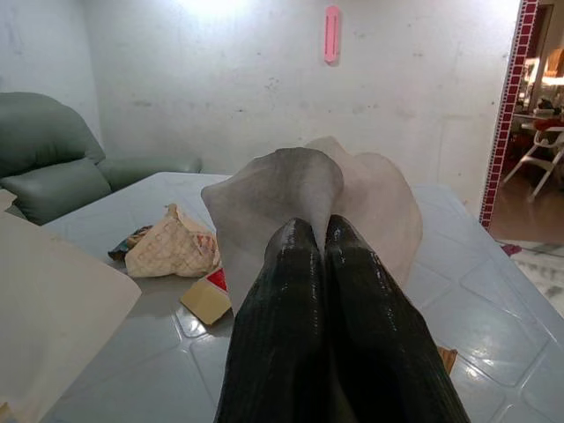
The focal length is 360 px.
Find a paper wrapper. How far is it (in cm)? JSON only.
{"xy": [179, 247], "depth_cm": 43.6}
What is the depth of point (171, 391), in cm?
28.2
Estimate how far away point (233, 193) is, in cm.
12.9
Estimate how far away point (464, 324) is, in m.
0.359
